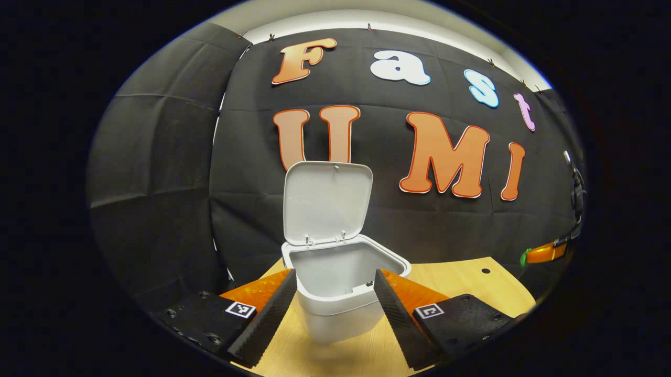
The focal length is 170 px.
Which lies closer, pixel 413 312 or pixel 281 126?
pixel 413 312

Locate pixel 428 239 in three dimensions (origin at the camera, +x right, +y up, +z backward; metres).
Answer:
(0.396, -0.220, -0.625)

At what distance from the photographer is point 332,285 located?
1.472 ft

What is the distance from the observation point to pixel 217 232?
658 millimetres

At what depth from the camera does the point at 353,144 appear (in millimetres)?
549

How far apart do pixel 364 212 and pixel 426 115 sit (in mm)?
451

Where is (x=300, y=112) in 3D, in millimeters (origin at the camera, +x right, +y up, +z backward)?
(-136, 343, -547)

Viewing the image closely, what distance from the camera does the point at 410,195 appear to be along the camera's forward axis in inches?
22.59

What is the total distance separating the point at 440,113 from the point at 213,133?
935 millimetres

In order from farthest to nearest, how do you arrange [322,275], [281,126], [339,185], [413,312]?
[281,126]
[322,275]
[339,185]
[413,312]

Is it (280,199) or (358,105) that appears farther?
(280,199)

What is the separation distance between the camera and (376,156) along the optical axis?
1.811 feet

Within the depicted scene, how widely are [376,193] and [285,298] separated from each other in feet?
1.747

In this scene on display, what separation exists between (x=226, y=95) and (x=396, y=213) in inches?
37.88

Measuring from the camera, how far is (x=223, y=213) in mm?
650

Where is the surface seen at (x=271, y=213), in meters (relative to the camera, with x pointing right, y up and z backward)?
(-0.281, -0.096, -0.679)

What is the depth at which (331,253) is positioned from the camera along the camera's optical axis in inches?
16.36

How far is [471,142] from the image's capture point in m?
0.468

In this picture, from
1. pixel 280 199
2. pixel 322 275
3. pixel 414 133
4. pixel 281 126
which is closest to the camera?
pixel 322 275

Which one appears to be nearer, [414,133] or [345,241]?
[345,241]

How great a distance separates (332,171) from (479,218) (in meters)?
0.713

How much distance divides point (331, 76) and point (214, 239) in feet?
3.273

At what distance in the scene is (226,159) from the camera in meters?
0.593
